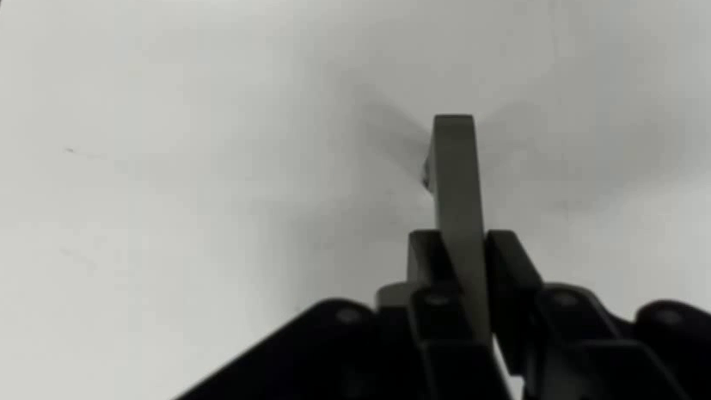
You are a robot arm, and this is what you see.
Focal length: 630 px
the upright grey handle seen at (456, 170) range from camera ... 175 millimeters
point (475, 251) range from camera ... 164 millimeters
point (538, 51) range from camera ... 217 millimeters
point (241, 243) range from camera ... 202 millimeters
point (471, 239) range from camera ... 166 millimeters
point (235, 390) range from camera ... 98 millimeters
